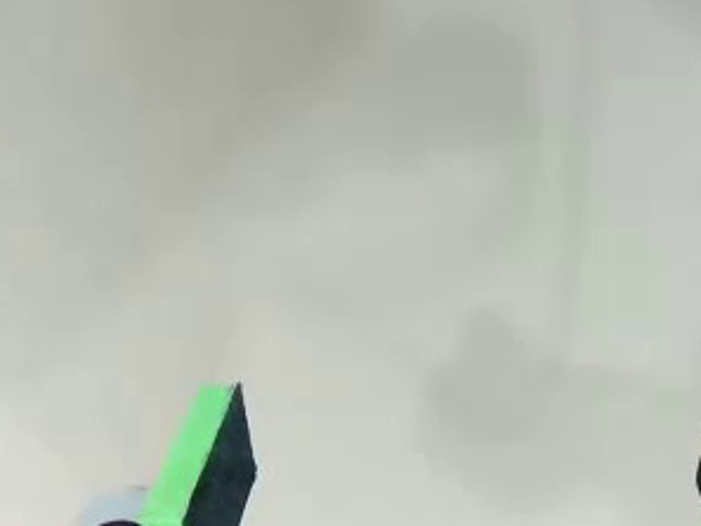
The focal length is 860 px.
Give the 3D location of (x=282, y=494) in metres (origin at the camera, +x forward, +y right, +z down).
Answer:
(0.265, -0.023, 0.073)

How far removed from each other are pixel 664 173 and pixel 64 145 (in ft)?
0.65

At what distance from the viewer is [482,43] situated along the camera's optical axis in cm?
27.3

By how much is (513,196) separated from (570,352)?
0.05 m

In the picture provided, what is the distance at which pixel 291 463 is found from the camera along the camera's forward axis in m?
0.27

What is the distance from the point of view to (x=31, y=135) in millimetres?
268

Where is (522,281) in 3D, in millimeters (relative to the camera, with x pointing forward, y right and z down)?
(269, 55, 6)

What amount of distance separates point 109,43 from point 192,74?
3.1cm

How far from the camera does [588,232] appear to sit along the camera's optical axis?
0.886 ft

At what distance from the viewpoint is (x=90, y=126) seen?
0.27m

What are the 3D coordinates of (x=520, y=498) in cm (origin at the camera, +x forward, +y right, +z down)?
(26.6, 5.3, 7.7)

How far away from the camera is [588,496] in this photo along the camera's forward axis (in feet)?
0.87

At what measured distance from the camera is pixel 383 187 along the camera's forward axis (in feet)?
0.89

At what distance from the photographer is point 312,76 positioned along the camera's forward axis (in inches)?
10.67

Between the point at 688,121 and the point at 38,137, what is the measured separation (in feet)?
0.72

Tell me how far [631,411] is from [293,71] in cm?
15.7

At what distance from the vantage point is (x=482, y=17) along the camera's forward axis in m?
0.27

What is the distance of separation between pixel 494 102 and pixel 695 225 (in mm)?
80
